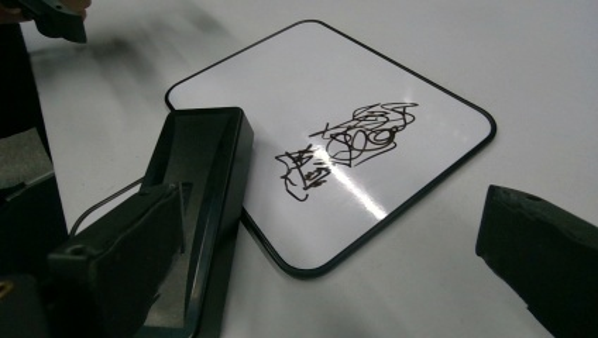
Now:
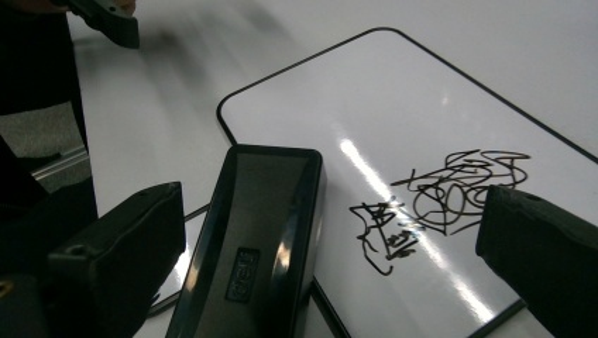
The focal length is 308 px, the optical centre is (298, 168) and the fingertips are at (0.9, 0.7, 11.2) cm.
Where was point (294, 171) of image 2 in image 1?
[220, 123]
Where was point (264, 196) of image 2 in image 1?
[196, 144]
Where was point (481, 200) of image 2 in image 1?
[379, 139]
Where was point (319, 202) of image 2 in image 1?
[242, 146]
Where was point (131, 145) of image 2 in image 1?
[88, 134]
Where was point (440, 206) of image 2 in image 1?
[347, 147]
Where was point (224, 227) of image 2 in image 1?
[164, 170]
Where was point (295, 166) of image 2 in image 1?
[221, 120]
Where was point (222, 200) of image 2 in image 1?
[162, 152]
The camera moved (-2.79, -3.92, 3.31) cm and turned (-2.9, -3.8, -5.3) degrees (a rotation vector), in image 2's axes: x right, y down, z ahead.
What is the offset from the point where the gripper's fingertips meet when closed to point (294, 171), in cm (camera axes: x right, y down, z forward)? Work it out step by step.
In image 1: (220, 123)
Lens distortion: small
Corrected for the turn = (220, 123) rotated by (2.9, 3.8, 5.3) degrees = (246, 102)
Parallax in y = 102 - 171 = -69 px
Pixels from centre = 102 - 168 = -66 px
Depth = (focal length · move down - pixels from centre · move ahead) / parallax = (308 · (-3.92) - (-66) · 3.31) / (-69) = (-1207.36 - (-218.46)) / (-69) = -988.9 / (-69) = 14.3 cm
Right of the camera = (x - centre x) · depth / focal length = (294 - 298) · 14.3 / 308 = -0.2 cm
Down from the camera = (y - centre y) · depth / focal length = (171 - 168) · 14.3 / 308 = 0.1 cm
From the fingertips = (right, down, depth) - fingertips = (-0.2, 0.1, 14.3) - (0.9, 0.7, 11.2) = (-1.1, -0.6, 3.1) cm
Between the fingers? no
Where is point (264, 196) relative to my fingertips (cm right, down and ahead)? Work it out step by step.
In image 1: (196, 144)
Lens distortion: small
Corrected for the turn = (196, 144) rotated by (2.9, 3.8, 5.3) degrees = (221, 121)
Parallax in y = 121 - 196 = -75 px
Pixels from centre = 121 - 168 = -47 px
Depth = (focal length · move down - pixels from centre · move ahead) / parallax = (308 · (-3.92) - (-47) · 3.31) / (-75) = (-1207.36 - (-155.57)) / (-75) = -1051.79 / (-75) = 14.0 cm
Right of the camera = (x - centre x) · depth / focal length = (264 - 298) · 14.0 / 308 = -1.5 cm
Down from the camera = (y - centre y) · depth / focal length = (196 - 168) · 14.0 / 308 = 1.3 cm
From the fingertips = (right, down, depth) - fingertips = (-1.5, 1.3, 14.0) - (0.9, 0.7, 11.2) = (-2.4, 0.6, 2.8) cm
Between the fingers? no
